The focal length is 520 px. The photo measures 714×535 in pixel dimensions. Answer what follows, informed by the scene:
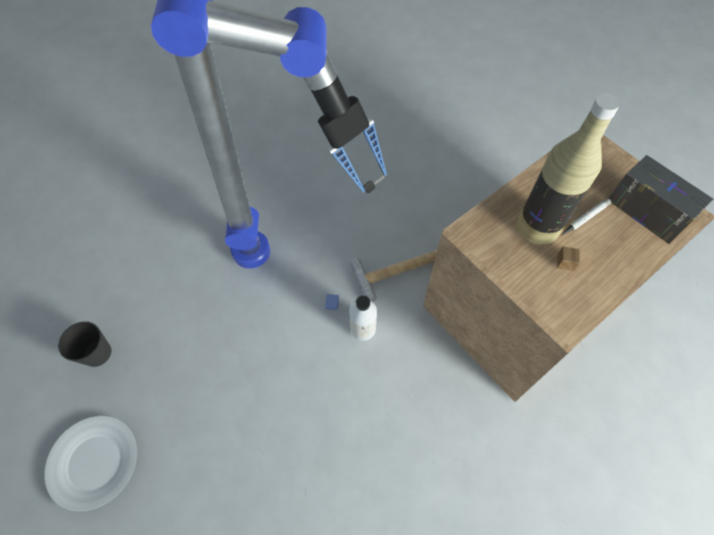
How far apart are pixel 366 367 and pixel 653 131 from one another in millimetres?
1066

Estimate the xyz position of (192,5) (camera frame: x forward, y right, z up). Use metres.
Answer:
(0.676, -0.215, 0.342)

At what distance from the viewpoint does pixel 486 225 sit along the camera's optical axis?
937 mm

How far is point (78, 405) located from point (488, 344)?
877 mm

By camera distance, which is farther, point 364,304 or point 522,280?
point 364,304

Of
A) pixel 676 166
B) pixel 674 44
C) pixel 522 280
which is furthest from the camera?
pixel 674 44

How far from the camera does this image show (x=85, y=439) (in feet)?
3.52

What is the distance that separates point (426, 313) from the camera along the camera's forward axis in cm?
120.4

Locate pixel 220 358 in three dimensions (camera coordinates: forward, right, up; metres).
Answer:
(1.156, -0.304, -0.204)

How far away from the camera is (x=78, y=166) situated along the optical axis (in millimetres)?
1418

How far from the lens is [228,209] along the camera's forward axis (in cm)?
107.7

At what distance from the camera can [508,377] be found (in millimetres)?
1060

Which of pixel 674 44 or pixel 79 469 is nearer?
pixel 79 469

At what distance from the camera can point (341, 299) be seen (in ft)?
4.01

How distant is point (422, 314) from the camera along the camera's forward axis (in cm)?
120.3

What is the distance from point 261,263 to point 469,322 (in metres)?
0.52

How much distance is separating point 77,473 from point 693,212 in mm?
1240

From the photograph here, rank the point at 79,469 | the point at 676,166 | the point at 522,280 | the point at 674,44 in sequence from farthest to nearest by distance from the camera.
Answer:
the point at 674,44 > the point at 676,166 > the point at 79,469 > the point at 522,280

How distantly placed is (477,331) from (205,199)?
2.558 ft

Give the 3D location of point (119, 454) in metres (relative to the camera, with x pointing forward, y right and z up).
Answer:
(1.058, -0.486, -0.382)

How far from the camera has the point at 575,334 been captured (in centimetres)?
83.7

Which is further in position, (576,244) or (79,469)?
(79,469)

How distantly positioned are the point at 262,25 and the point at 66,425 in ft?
2.95
